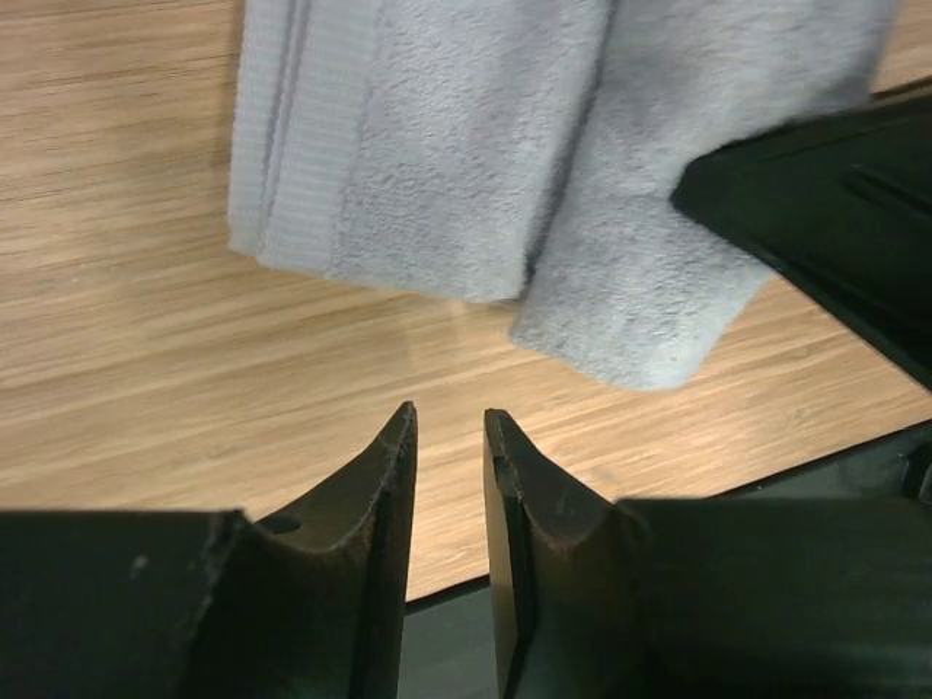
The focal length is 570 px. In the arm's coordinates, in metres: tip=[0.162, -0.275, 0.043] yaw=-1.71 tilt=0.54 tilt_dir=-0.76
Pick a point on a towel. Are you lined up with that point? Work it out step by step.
Towel: pixel (468, 149)
Going straight down, the gripper lands at: (416, 362)
Error right in the picture ≈ 0.012 m
Error up in the picture ≈ 0.064 m
Picture right, in the arm's axes = (cos(yaw), sin(yaw)) = (cos(-1.71), sin(-1.71)) = (-0.139, -0.990)
Picture up, in the arm's axes = (-sin(yaw), cos(yaw)) = (0.990, -0.139)
Move = error right × picture right + error up × picture up = 0.012 × (-0.139, -0.990) + 0.064 × (0.990, -0.139) = (0.062, -0.021) m
Target = tip + move = (0.162, -0.275) + (0.062, -0.021) = (0.224, -0.296) m
Length of the move = √(0.062² + (-0.021)²) = 0.065 m
Lined up (within 0.02 m)? 0.065 ≥ 0.02, so no
